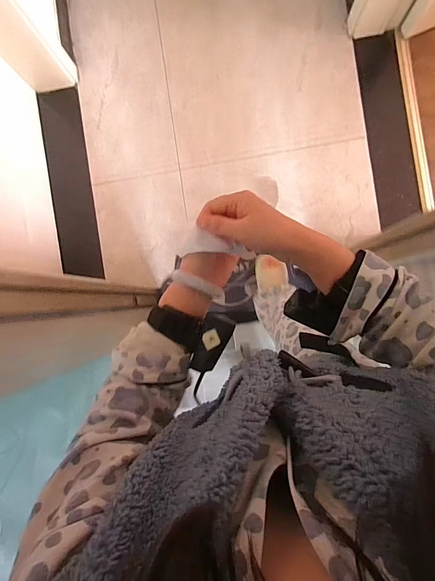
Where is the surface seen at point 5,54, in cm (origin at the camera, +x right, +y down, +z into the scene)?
(-69.7, -77.5, 116.0)

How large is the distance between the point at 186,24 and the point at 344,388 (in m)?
1.60

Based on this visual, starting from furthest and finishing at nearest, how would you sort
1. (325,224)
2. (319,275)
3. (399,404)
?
1. (325,224)
2. (319,275)
3. (399,404)

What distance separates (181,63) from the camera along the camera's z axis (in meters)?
1.39

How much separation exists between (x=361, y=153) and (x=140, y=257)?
3.015 feet

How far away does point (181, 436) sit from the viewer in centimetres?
32.3

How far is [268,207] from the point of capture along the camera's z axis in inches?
14.31

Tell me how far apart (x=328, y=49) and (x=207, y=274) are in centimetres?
134.9

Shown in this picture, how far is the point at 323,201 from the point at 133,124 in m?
0.79

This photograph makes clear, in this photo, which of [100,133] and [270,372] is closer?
[270,372]

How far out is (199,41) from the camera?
4.580 ft

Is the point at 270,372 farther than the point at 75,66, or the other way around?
the point at 75,66

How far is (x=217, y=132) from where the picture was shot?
1.36 metres

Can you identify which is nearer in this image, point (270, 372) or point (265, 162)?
point (270, 372)

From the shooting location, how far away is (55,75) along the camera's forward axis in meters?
1.29

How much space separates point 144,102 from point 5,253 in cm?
77.8

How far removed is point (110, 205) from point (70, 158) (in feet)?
0.82

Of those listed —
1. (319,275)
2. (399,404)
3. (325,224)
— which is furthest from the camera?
(325,224)

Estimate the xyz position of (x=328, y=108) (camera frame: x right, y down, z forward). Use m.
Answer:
(0.415, -0.676, 1.318)

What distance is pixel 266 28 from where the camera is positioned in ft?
4.56

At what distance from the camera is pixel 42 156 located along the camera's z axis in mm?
1349

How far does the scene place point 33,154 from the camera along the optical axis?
129.3 cm

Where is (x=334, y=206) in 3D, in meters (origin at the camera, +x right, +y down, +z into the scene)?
(0.441, -0.316, 1.319)
